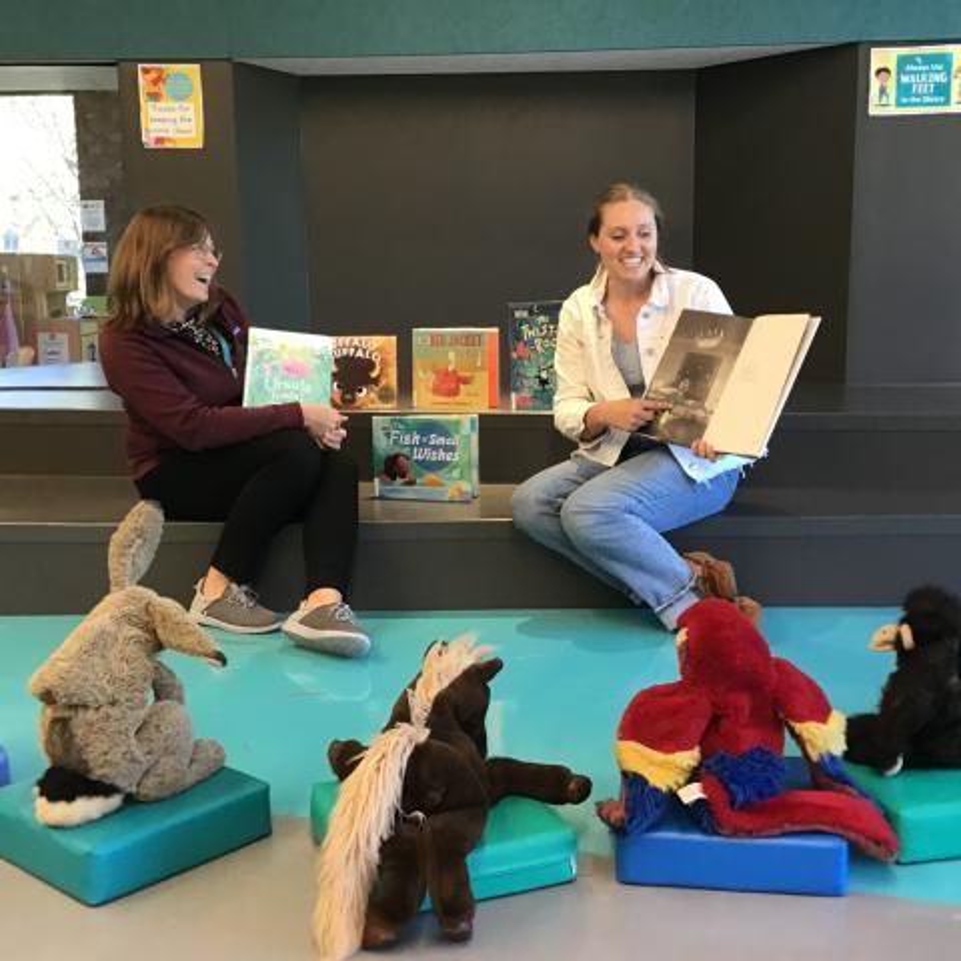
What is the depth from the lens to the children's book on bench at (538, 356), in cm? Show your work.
Edges: (535, 302), (529, 411)
Actual span across the view ≈ 31.6 cm
Span in pixels = √((535 − 529)² + (411 − 302)²) = 109 px
Focal length ≈ 1100 px
Distance = focal length × actual span / span in pixels = 1100 × 31.6 / 109 = 318.9 cm
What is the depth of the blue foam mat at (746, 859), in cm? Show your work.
Edges: (614, 846), (850, 862)
Actual span across the view ≈ 30.1 cm
Span in pixels = √((850 − 614)² + (862 − 846)²) = 237 px
Distance = focal length × actual span / span in pixels = 1100 × 30.1 / 237 = 139.7 cm
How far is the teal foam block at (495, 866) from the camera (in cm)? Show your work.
Edges: (311, 832), (578, 856)
Actual span across the view ≈ 34.3 cm
Span in pixels = √((578 − 311)² + (856 − 832)²) = 268 px
Distance = focal length × actual span / span in pixels = 1100 × 34.3 / 268 = 140.8 cm
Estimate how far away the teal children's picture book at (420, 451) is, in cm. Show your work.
Edges: (372, 457), (478, 457)
Actual span across the view ≈ 27.7 cm
Span in pixels = 478 − 372 = 106 px
Distance = focal length × actual span / span in pixels = 1100 × 27.7 / 106 = 287.5 cm
